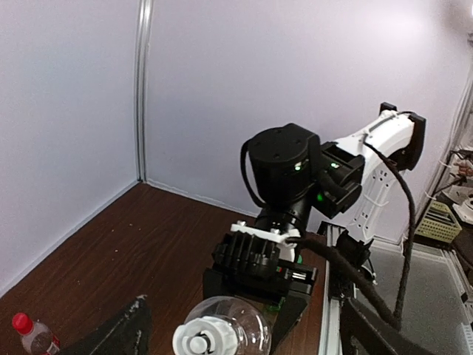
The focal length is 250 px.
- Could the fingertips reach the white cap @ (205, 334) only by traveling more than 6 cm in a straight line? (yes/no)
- no
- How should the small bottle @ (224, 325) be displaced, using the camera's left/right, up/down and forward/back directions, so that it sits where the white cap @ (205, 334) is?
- left 0.9 cm / down 0.0 cm / back 1.0 cm
